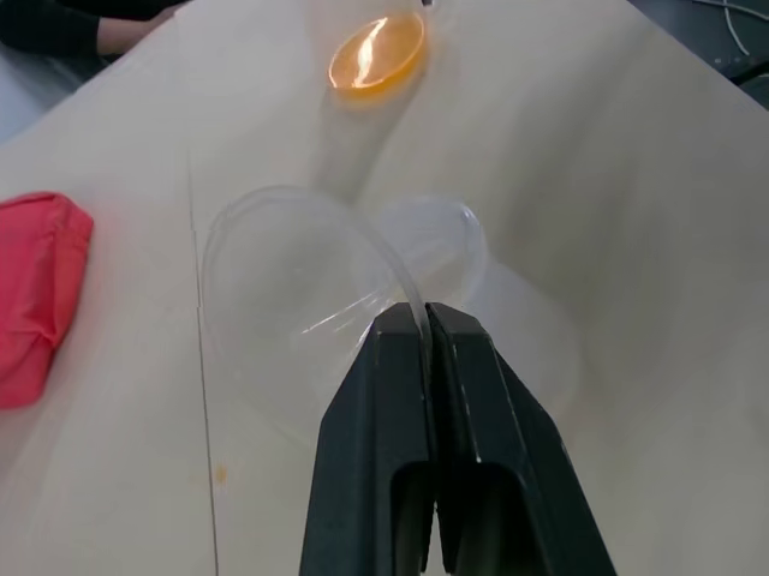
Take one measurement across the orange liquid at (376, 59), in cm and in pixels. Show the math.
Physical span ≈ 9.8 cm
Endpoints: (335, 89), (425, 25)
Apparent span = √((425 - 335)² + (89 - 25)²) = 110 px
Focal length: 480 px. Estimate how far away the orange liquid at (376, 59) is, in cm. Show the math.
Distance = focal length · physical span / apparent span = 480 · 9.8 / 110 = 42.8 cm
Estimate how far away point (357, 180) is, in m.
0.39
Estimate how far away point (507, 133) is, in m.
0.34
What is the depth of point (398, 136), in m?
0.40
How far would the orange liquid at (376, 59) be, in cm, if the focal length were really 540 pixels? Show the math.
Distance = focal length · physical span / apparent span = 540 · 9.8 / 110 = 48.1 cm
